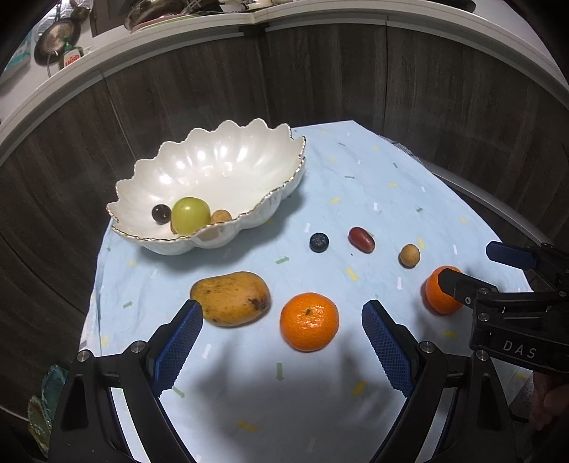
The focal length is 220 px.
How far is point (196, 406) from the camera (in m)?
0.135
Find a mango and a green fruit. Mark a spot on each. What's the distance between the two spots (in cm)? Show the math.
Mango: at (231, 297), depth ≈ 16.9 cm
Green fruit: at (190, 214), depth ≈ 22.4 cm
Difference in the image plane ≈ 9.6 cm
Depth difference = 22.4 − 16.9 = 5.5 cm
Straight-line distance = √(difference in the image plane² + depth difference²) = √(9.6² + 5.5²) = 11.1 cm
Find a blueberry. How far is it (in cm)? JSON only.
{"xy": [319, 242], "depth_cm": 22.5}
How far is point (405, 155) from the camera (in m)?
0.324
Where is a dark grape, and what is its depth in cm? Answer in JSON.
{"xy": [161, 213], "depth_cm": 26.2}
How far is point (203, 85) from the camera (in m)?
0.424
